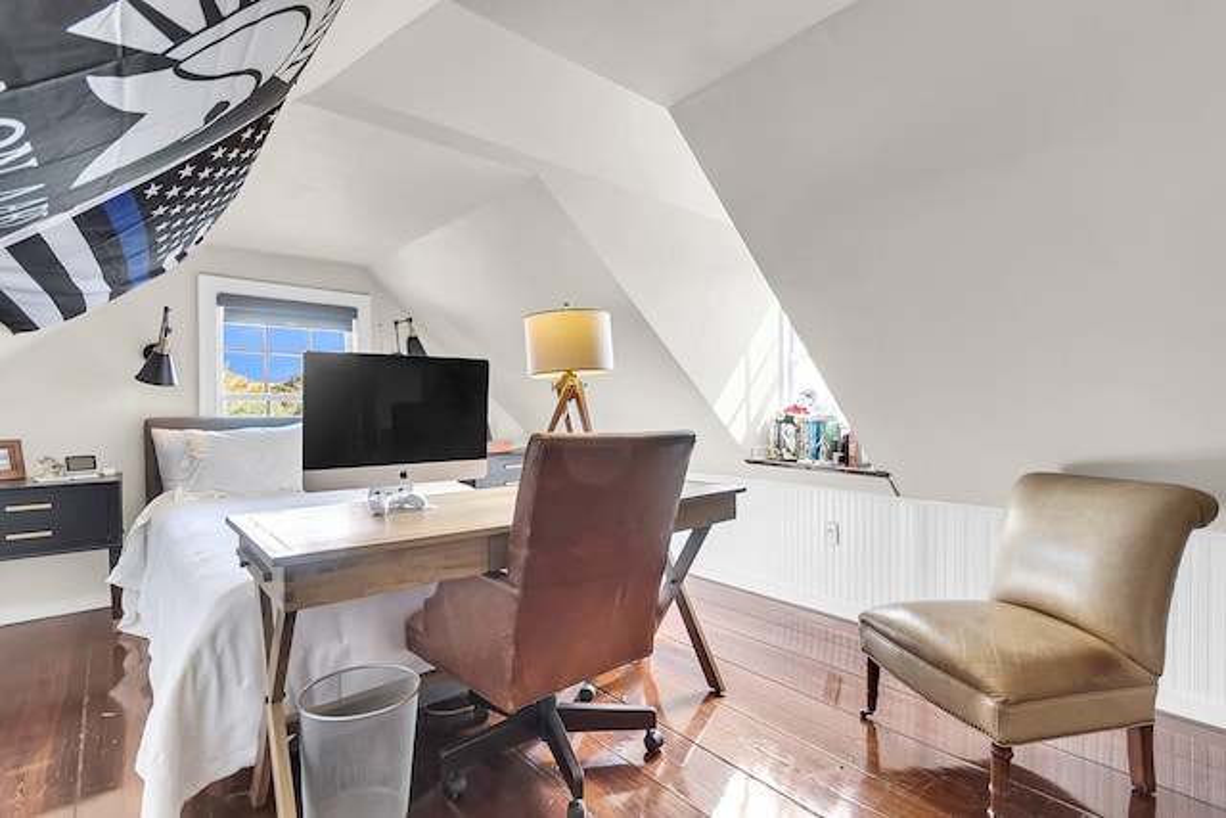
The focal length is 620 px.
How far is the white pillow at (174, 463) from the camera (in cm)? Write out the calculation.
Opposite edges: (171, 429), (169, 490)
Real size ≈ 33.1 cm
Size in pixels = √((171 - 169)² + (490 - 429)²) = 61 px
Depth = focal length · real size / size in pixels = 620 · 33.1 / 61 = 336.4 cm
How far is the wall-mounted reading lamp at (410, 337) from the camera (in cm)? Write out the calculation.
Opposite edges: (409, 316), (410, 356)
Real size ≈ 27.7 cm
Size in pixels = √((410 - 409)² + (356 - 316)²) = 40 px
Depth = focal length · real size / size in pixels = 620 · 27.7 / 40 = 429.4 cm
